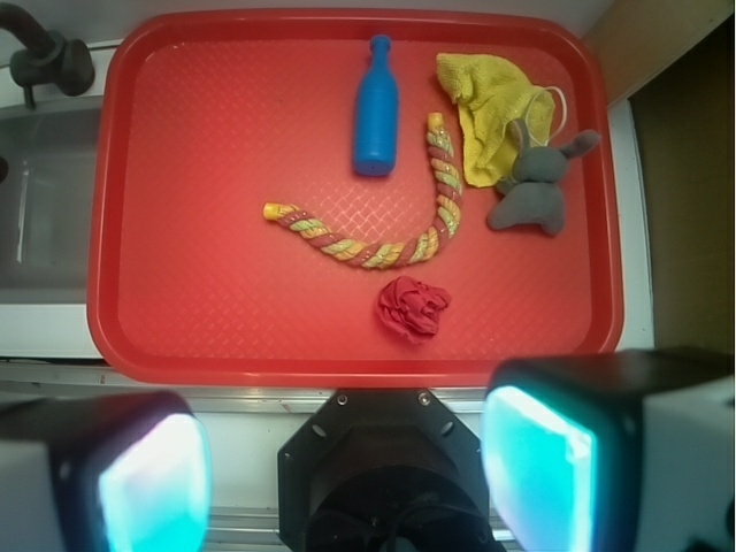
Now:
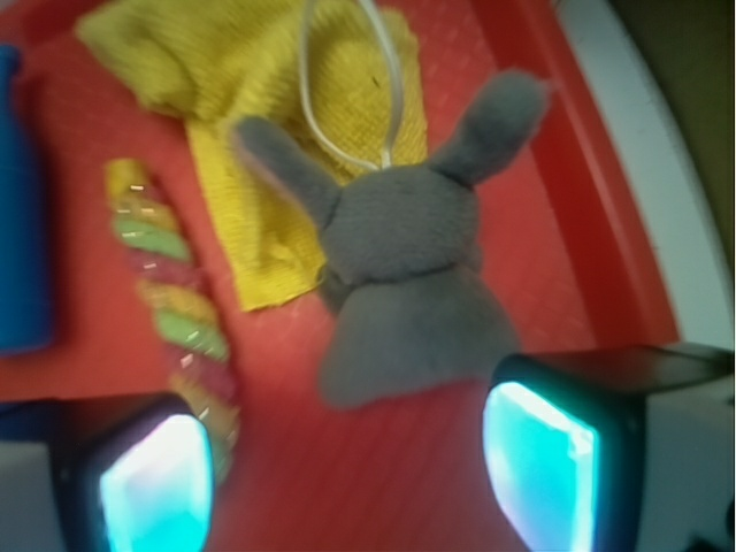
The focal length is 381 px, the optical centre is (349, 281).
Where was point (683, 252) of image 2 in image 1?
[632, 226]
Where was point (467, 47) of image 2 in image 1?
[562, 112]
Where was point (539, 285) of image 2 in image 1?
[567, 219]
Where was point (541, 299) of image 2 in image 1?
[566, 225]
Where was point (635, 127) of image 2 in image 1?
[624, 167]
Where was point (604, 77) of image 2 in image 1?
[617, 142]
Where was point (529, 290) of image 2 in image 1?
[563, 220]
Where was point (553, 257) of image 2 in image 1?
[575, 210]
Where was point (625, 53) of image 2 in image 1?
[630, 134]
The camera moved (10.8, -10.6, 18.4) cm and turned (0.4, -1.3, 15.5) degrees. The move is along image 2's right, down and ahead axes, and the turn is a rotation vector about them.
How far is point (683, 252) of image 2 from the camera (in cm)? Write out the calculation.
Match in image 1: (632, 226)
Lens distortion: too large to triangulate
Estimated depth ~ 14.7 cm
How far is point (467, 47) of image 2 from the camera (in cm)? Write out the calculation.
Match in image 1: (562, 112)
Lens distortion: too large to triangulate
Estimated depth ~ 15.2 cm
